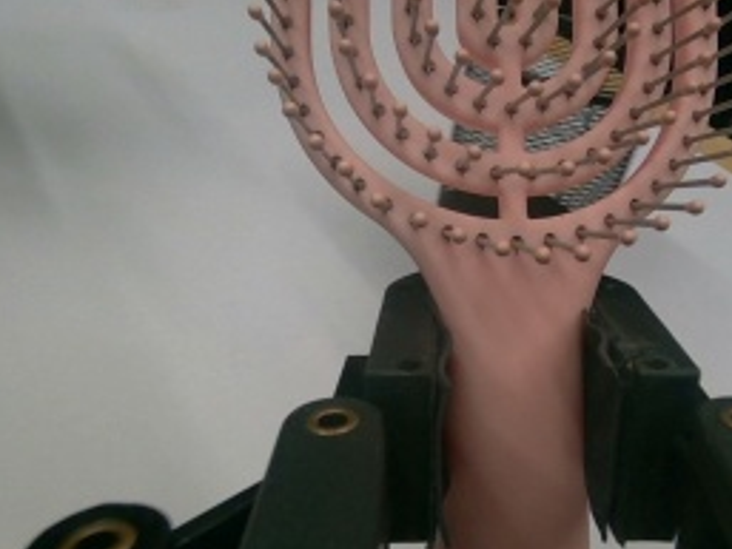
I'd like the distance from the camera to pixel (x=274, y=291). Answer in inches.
10.4 in

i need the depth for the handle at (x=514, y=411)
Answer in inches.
3.4 in

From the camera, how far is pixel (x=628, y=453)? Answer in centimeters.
7.1 cm

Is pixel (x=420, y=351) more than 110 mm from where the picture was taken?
no

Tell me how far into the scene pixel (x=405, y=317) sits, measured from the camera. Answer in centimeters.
9.0 cm

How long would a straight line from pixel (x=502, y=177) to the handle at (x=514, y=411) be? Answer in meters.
0.033 m

